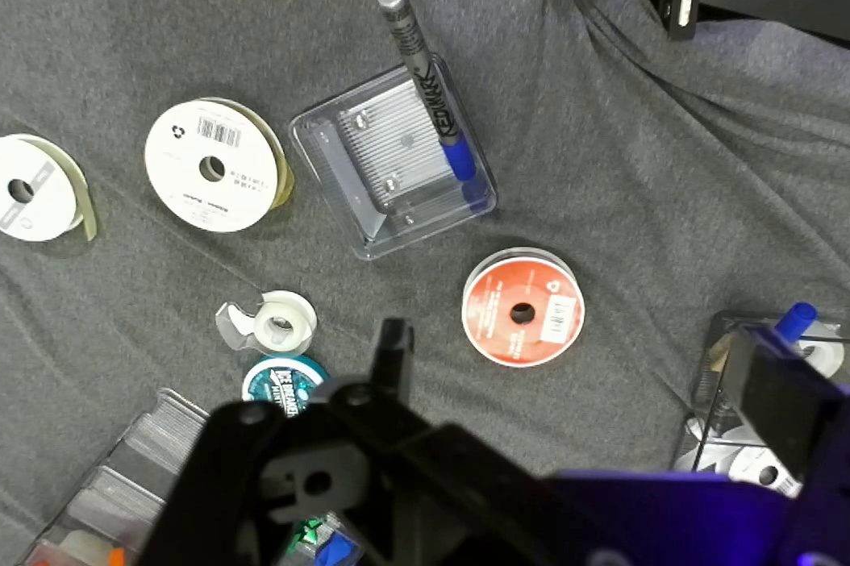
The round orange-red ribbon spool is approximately 103mm in width.
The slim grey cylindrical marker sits 334mm from the camera.
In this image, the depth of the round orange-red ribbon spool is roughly 498mm.
